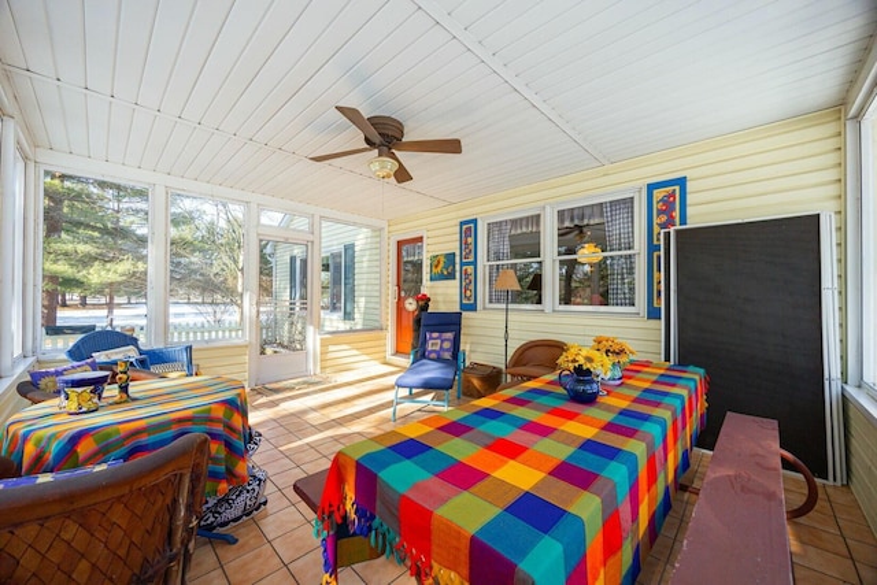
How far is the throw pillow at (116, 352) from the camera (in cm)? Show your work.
Opposite edges: (94, 359), (139, 351)
Physical size: about 37.4 cm
Size in pixels = sqrt((139 - 94)^2 + (359 - 351)^2) = 46 px
Focal length: about 340 px
Distance from the camera = focal length * physical size / size in pixels = 340 * 37.4 / 46 = 276.4 cm
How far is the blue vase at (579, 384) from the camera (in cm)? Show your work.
Opposite edges: (558, 382), (600, 382)
Physical size: about 20.9 cm
Size in pixels = 600 - 558 = 42 px
Distance from the camera = focal length * physical size / size in pixels = 340 * 20.9 / 42 = 169.2 cm
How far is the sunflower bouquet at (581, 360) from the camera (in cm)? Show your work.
Opposite edges: (559, 357), (611, 364)
Physical size: about 27.7 cm
Size in pixels = sqrt((611 - 559)^2 + (364 - 357)^2) = 52 px
Distance from the camera = focal length * physical size / size in pixels = 340 * 27.7 / 52 = 181.1 cm
